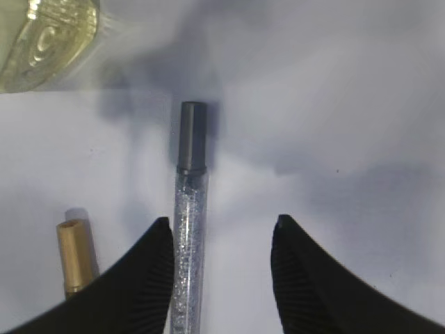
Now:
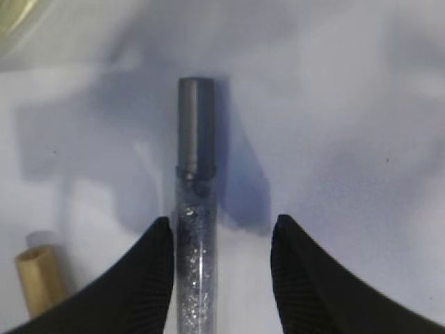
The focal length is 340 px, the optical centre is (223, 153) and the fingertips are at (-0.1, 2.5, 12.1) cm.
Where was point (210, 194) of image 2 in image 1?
[200, 186]
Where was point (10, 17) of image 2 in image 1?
[66, 57]
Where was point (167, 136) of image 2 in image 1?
[171, 141]
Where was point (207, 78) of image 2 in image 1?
[202, 103]
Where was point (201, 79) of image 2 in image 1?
[198, 104]
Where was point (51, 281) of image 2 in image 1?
[80, 244]
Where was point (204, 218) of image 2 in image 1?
[195, 204]
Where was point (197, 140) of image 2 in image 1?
[192, 146]
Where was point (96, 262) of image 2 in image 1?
[114, 233]
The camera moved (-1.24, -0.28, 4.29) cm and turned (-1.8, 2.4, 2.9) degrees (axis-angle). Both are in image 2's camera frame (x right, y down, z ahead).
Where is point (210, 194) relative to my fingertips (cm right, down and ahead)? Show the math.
Same point in image 1: (200, 186)
Lens distortion: small
With the camera's turn undone = (200, 186) rotated by (1.8, -2.4, -2.9) degrees = (187, 177)
Disparity in x = 187 − 210 = -23 px
Pixels from centre = 187 − 223 = -36 px
Depth = (focal length × move right − pixels from centre × move ahead) / disparity = (340 × (-1.24) − (-36) × 4.29) / (-23) = (-421.6 − (-154.44)) / (-23) = -267.16 / (-23) = 11.6 cm
Right of the camera = (x − centre x) × depth / focal length = (210 − 223) × 11.6 / 340 = -0.4 cm
Down from the camera = (y − centre y) × depth / focal length = (194 − 153) × 11.6 / 340 = 1.4 cm
Offset = (right, down, depth) − fingertips = (-0.4, 1.4, 11.6) − (-0.1, 2.5, 12.1) = (-0.3, -1.1, -0.5) cm
Is that point where the fingertips would close? maybe
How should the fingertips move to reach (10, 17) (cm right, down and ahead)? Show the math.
Same point in image 1: (66, 57)
Lens distortion: small
With the camera's turn undone = (66, 57) rotated by (1.8, -2.4, -2.9) degrees = (42, 52)
Disparity in y = 52 − 17 = 35 px
Pixels from centre = 52 − 153 = -101 px
Depth = (focal length × move down − pixels from centre × move ahead) / disparity = (340 × (-0.28) − (-101) × 4.29) / 35 = (-95.2 − (-433.29)) / 35 = 338.09 / 35 = 9.7 cm
Right of the camera = (x − centre x) × depth / focal length = (10 − 223) × 9.7 / 340 = -6.1 cm
Down from the camera = (y − centre y) × depth / focal length = (17 − 153) × 9.7 / 340 = -3.9 cm
Offset = (right, down, depth) − fingertips = (-6.1, -3.9, 9.7) − (-0.1, 2.5, 12.1) = (-6.0, -6.4, -2.4) cm
Is that point where the fingertips would close? no
